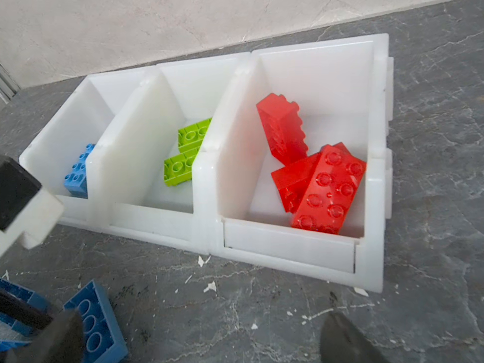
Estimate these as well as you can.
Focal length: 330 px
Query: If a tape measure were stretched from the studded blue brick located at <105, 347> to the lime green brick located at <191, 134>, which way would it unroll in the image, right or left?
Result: right
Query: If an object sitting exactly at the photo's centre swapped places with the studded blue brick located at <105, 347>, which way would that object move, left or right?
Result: left
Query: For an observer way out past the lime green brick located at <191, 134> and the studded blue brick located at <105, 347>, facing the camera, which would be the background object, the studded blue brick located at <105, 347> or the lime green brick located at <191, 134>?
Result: the studded blue brick
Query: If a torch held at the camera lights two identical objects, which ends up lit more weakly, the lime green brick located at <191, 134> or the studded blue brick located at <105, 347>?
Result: the lime green brick
